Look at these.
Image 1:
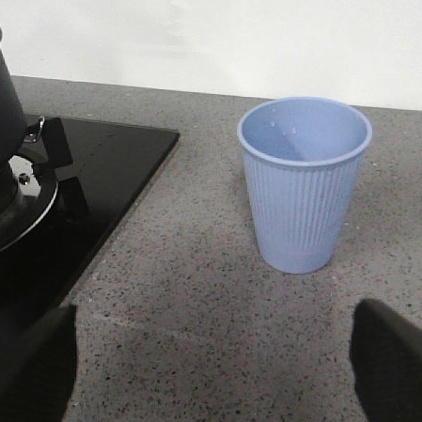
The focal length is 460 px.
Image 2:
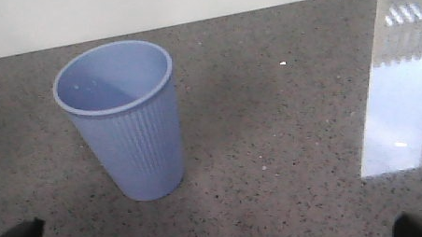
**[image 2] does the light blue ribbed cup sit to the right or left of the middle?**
left

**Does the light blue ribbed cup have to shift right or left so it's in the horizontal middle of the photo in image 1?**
left

